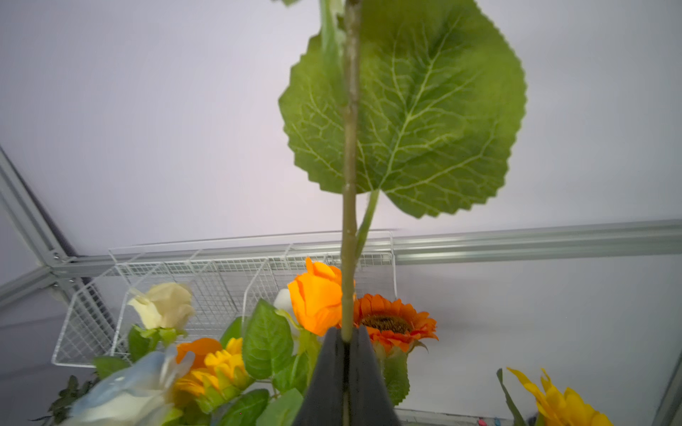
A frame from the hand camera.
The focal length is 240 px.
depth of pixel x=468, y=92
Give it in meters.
approx. 0.072 m

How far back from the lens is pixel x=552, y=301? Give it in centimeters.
approx. 36.6 cm

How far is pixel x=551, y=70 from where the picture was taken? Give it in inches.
approx. 10.7 in

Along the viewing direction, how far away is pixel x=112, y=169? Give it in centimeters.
approx. 44.9 cm

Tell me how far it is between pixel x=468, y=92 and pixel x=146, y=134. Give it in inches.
approx. 20.0 in

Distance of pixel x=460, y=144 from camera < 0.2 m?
yes

